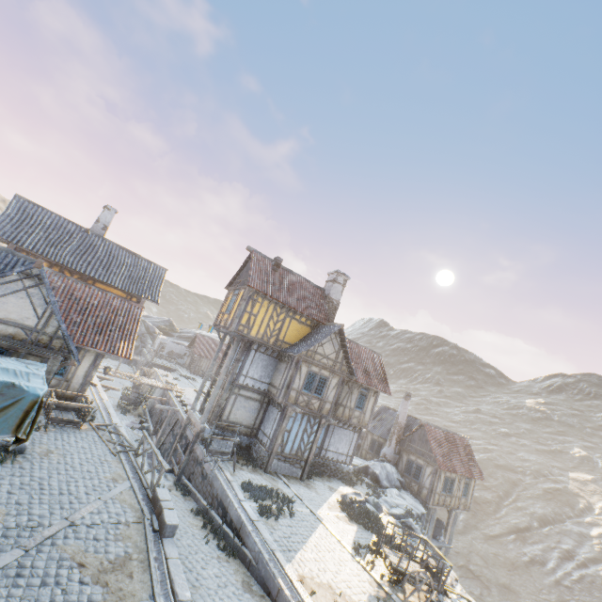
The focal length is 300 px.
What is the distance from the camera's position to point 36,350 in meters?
11.0

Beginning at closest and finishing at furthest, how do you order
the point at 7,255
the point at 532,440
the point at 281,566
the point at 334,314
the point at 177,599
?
the point at 177,599, the point at 281,566, the point at 7,255, the point at 334,314, the point at 532,440

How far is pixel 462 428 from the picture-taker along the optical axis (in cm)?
7425

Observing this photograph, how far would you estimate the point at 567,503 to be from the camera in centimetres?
4706

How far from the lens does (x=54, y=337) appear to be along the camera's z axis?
11.4 metres

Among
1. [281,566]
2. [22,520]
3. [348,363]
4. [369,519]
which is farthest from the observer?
[348,363]

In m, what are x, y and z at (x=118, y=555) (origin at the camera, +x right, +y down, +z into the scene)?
(-4.85, 6.75, 7.98)

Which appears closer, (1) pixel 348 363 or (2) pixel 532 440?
(1) pixel 348 363

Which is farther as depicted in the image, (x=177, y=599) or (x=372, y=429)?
(x=372, y=429)

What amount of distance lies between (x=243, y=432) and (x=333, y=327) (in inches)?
358

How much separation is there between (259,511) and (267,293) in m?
11.7

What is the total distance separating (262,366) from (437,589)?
1360cm

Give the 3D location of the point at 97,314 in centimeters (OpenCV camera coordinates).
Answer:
(-1158, 78, 1711)

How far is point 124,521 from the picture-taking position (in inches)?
366

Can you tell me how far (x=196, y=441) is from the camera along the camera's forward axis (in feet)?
60.3

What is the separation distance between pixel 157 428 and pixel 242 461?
36.0 feet

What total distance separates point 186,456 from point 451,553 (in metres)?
38.0

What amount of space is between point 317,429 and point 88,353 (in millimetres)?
14009

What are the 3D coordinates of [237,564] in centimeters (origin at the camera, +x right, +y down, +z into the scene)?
(-225, 935, 1067)

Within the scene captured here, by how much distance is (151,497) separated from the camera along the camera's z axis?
10641 millimetres

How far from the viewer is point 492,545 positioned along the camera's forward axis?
127 feet

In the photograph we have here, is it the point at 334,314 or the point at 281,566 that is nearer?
the point at 281,566

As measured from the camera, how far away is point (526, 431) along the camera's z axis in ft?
245
